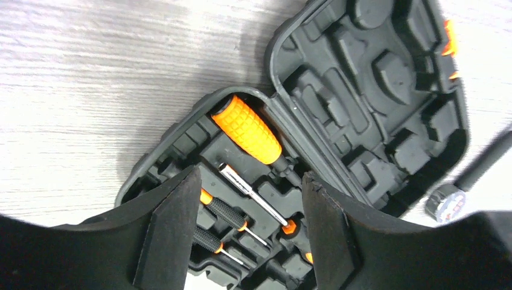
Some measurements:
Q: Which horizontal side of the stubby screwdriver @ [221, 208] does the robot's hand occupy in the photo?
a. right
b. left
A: a.
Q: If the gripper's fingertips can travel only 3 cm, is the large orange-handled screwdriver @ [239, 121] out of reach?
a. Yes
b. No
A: a.
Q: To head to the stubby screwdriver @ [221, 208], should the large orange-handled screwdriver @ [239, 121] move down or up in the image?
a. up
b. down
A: b.
